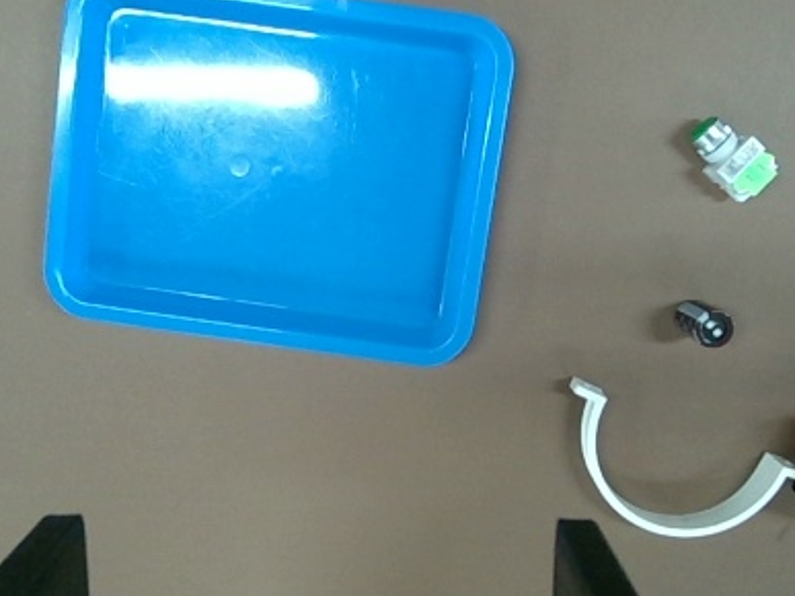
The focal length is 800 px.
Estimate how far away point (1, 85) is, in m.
0.617
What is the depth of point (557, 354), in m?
0.638
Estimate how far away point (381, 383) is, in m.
0.644
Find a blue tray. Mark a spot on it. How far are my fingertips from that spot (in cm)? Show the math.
Where the fingertips would meet: at (320, 564), depth ≈ 16.4 cm
Blue tray: at (278, 157), depth ≈ 62.0 cm
Ahead = object depth - fingertip depth = 62.0 - 16.4 = 45.6 cm
Right of the fingertips ≈ -6.1 cm
Down from the fingertips ≈ -14.5 cm
Distance = √(ahead² + right² + down²) = √(45.6² + (-6.1)² + (-14.5)²) = 48.2 cm
